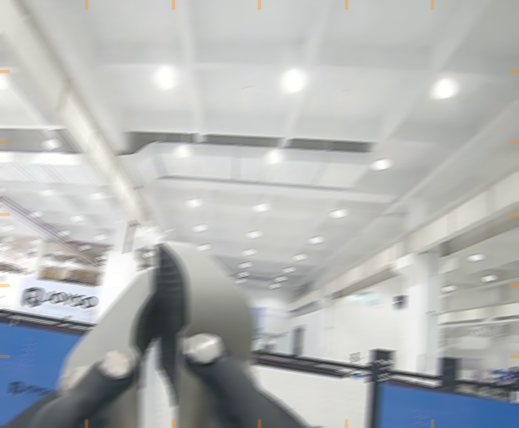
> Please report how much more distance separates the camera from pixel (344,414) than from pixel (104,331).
about 2026 millimeters
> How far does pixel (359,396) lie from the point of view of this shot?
about 2153 millimeters
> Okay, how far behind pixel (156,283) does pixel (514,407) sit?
about 2119 millimeters
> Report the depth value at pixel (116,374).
about 70 millimeters
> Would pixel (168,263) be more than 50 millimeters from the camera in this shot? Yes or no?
yes
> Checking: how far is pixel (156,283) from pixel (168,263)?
about 8 millimeters
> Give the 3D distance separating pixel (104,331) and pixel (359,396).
about 2398 millimeters
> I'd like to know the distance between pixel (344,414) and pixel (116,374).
about 2400 millimeters
